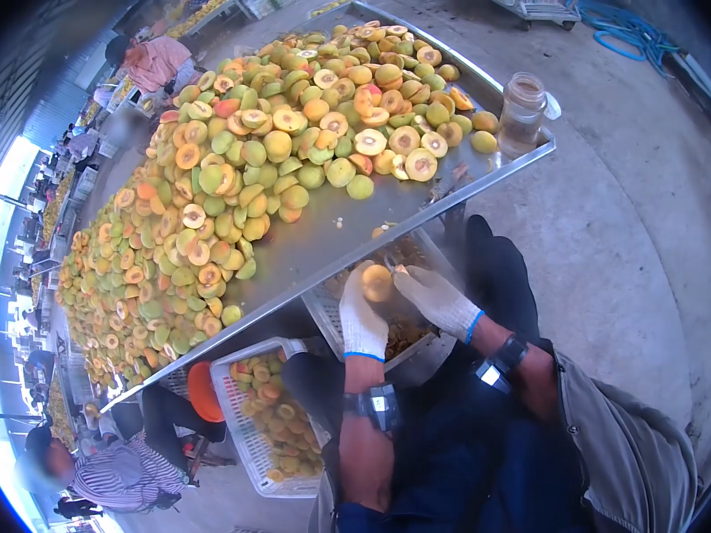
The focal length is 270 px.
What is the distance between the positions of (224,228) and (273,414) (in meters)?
0.623

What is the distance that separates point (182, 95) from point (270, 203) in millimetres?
428

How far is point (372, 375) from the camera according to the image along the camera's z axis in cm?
39.5

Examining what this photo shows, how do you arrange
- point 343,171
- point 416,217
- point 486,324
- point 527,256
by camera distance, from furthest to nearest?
1. point 527,256
2. point 343,171
3. point 416,217
4. point 486,324

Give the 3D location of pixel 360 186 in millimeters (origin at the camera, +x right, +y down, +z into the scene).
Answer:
(11, -176, 582)

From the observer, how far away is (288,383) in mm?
540

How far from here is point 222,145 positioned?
19.78 inches

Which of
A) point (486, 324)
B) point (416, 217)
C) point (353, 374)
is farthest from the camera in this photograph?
point (416, 217)

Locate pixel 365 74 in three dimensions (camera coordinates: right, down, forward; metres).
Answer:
(0.022, -0.484, 0.565)

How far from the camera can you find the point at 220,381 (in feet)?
2.658

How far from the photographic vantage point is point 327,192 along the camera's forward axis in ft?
2.132

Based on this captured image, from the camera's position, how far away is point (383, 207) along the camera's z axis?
1.941 feet

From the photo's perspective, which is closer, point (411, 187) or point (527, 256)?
point (411, 187)

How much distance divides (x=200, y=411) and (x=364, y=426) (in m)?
0.909

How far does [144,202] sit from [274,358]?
659 mm

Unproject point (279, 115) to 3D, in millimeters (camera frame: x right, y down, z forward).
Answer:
(-172, -340, 533)

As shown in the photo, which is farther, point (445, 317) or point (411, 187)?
point (411, 187)

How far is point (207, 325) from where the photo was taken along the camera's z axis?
655 millimetres

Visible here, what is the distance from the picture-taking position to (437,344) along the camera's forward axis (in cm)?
87.8

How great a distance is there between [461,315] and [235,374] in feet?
2.890

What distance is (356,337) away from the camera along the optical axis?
394 millimetres

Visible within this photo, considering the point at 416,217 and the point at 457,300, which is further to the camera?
the point at 416,217

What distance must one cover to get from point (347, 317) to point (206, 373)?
815 millimetres
